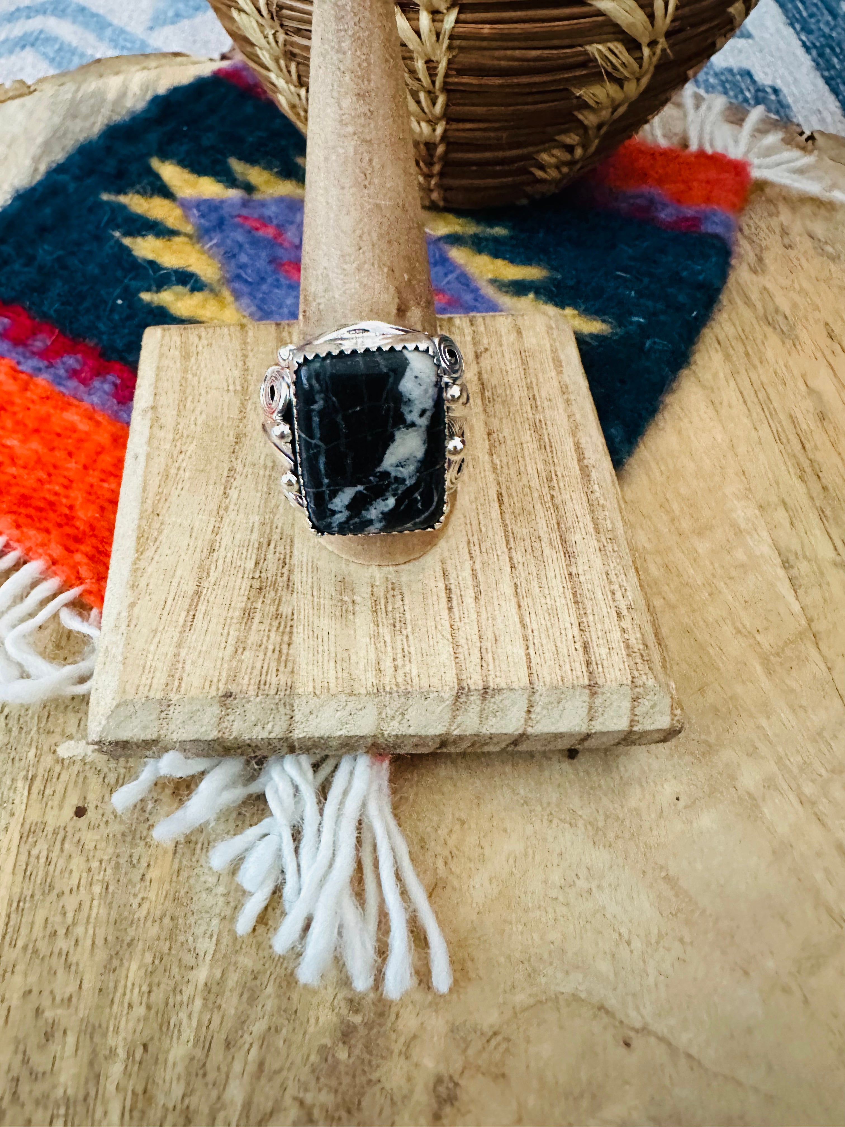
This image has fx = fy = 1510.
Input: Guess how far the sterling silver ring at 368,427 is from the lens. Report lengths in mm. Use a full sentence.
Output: The sterling silver ring at 368,427 is at a depth of 194 mm.
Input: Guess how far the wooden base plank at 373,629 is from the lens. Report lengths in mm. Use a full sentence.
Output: The wooden base plank at 373,629 is at a depth of 204 mm.
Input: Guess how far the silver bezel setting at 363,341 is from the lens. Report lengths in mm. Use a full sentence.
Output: The silver bezel setting at 363,341 is at a depth of 192 mm.
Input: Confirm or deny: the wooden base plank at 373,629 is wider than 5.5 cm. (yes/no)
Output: yes
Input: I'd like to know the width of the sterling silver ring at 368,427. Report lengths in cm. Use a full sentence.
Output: The width across the sterling silver ring at 368,427 works out to 2.7 cm.
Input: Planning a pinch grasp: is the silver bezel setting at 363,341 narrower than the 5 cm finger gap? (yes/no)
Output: yes
